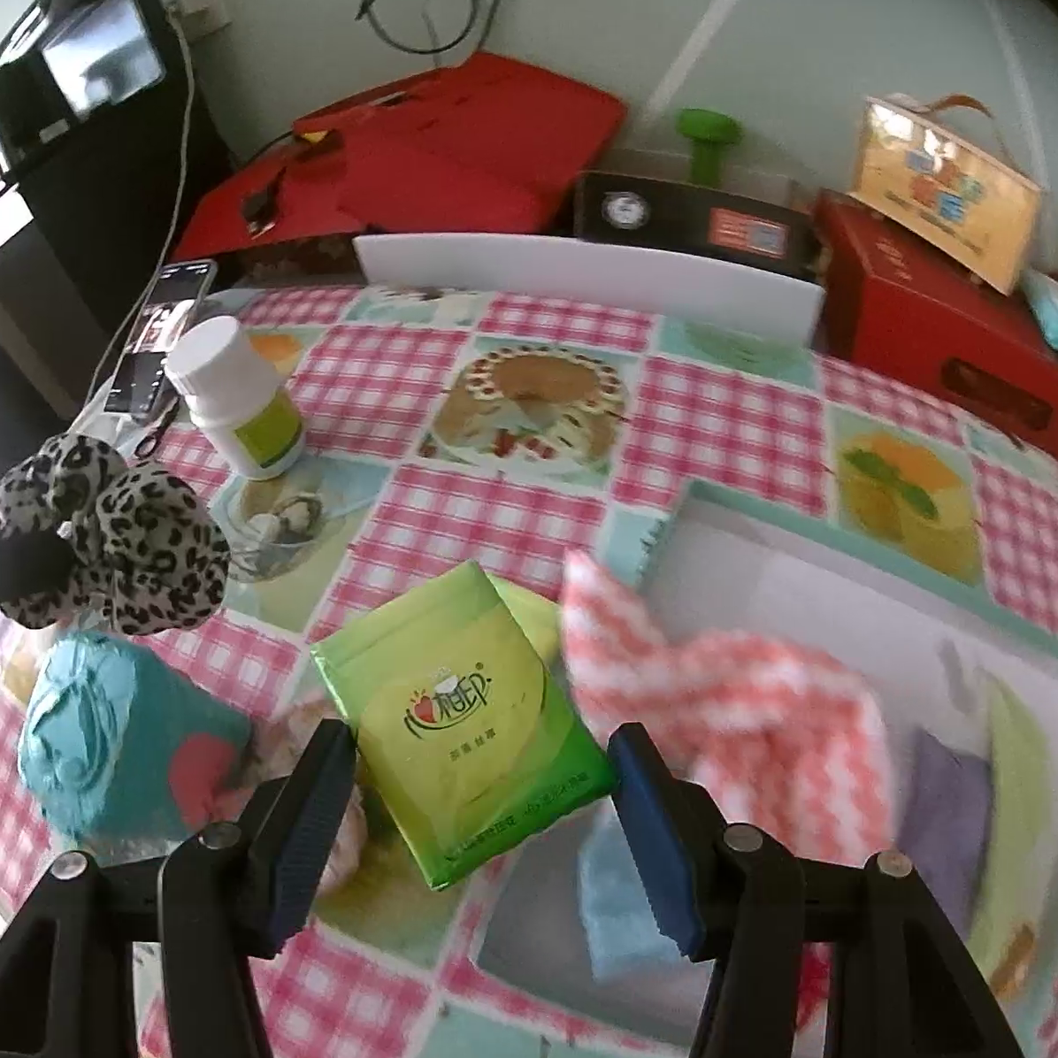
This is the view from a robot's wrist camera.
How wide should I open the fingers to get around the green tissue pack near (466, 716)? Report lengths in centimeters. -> 4.4 centimeters
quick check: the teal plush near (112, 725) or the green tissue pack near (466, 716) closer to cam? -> the green tissue pack
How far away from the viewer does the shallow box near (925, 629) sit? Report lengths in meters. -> 0.210 meters
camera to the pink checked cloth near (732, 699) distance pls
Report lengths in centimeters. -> 17.3 centimeters
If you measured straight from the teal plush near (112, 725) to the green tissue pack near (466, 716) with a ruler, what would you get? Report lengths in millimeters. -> 147 millimeters
